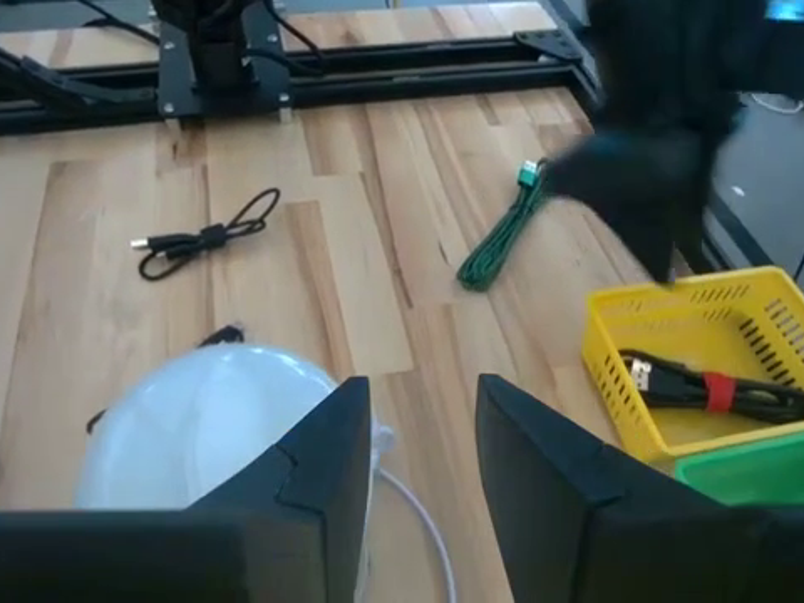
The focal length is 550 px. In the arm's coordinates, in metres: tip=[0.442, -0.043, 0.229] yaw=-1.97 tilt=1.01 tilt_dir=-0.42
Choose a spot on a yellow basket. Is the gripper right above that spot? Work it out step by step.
Yellow basket: at (732, 324)
Spot straight below the gripper: (378, 598)
Offset right in the picture ≈ 0.266 m
Offset up in the picture ≈ 0.182 m
Picture right, in the arm's axes = (cos(yaw), sin(yaw)) = (cos(-1.97), sin(-1.97)) = (-0.389, -0.921)
Picture up, in the arm's axes = (-sin(yaw), cos(yaw)) = (0.921, -0.389)
Move = offset right × picture right + offset up × picture up = 0.266 × (-0.389, -0.921) + 0.182 × (0.921, -0.389) = (0.064, -0.316) m
New position = tip + move = (0.442, -0.043) + (0.064, -0.316) = (0.506, -0.359) m
Distance to move = √(0.064² + (-0.316)²) = 0.322 m
Lined up (within 0.02 m)? 0.322 ≥ 0.02, so no
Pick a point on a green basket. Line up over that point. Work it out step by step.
Green basket: at (784, 469)
Spot straight below the gripper: (378, 598)
Offset right in the picture ≈ 0.251 m
Offset up in the picture ≈ 0.069 m
Picture right, in the arm's axes = (cos(yaw), sin(yaw)) = (cos(-1.97), sin(-1.97)) = (-0.389, -0.921)
Picture up, in the arm's axes = (-sin(yaw), cos(yaw)) = (0.921, -0.389)
Move = offset right × picture right + offset up × picture up = 0.251 × (-0.389, -0.921) + 0.069 × (0.921, -0.389) = (-0.034, -0.258) m
New position = tip + move = (0.442, -0.043) + (-0.034, -0.258) = (0.408, -0.301) m
Distance to move = √((-0.034)² + (-0.258)²) = 0.260 m
Already lined up (within 0.02 m)? 0.260 ≥ 0.02, so no
